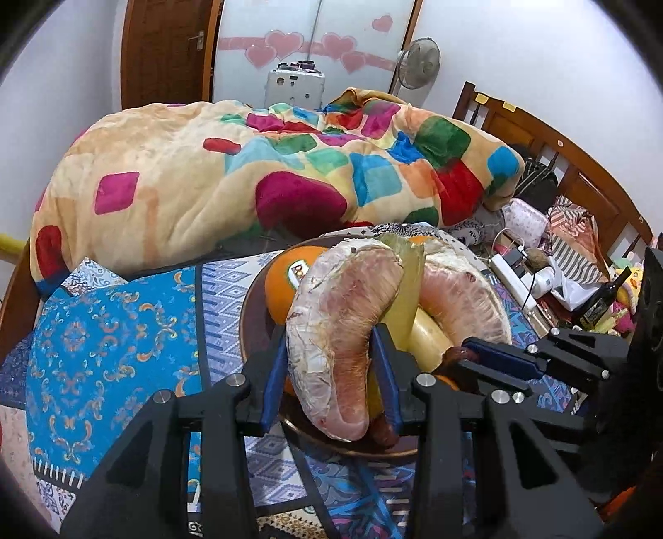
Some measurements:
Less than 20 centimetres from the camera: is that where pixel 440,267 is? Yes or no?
Yes.

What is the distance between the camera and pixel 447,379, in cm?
Estimated at 13.1 centimetres.

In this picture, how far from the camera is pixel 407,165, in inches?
Approximately 21.5 inches.

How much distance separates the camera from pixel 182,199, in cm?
The camera is 34.3 centimetres from pixel 182,199.

